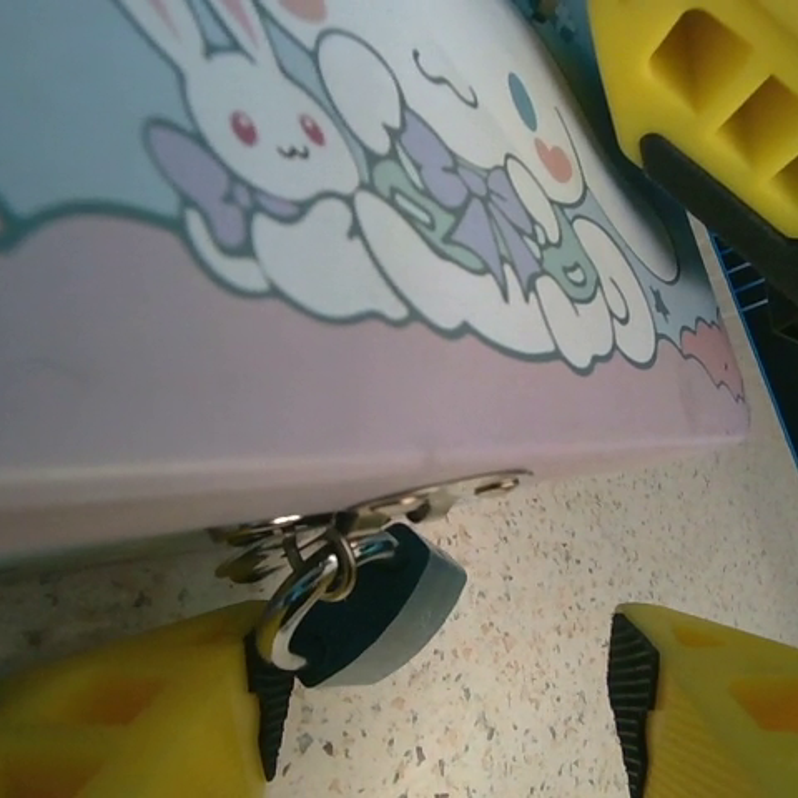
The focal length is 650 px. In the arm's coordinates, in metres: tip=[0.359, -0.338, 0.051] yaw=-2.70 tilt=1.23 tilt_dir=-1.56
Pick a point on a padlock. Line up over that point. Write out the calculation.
Padlock: at (389, 602)
Spot straight below the gripper: (427, 639)
Error right in the picture ≈ -0.010 m
Error up in the picture ≈ 0.002 m
Picture right, in the arm's axes = (cos(yaw), sin(yaw)) = (cos(-2.70), sin(-2.70)) = (-0.904, -0.427)
Picture up, in the arm's axes = (-sin(yaw), cos(yaw)) = (0.427, -0.904)
Move = error right × picture right + error up × picture up = -0.010 × (-0.904, -0.427) + 0.002 × (0.427, -0.904) = (0.010, 0.002) m
New position = tip + move = (0.359, -0.338) + (0.010, 0.002) = (0.369, -0.336) m
Distance to move = √(0.010² + 0.002²) = 0.010 m
Already lined up (within 0.02 m)? 0.010 < 0.02, so yes
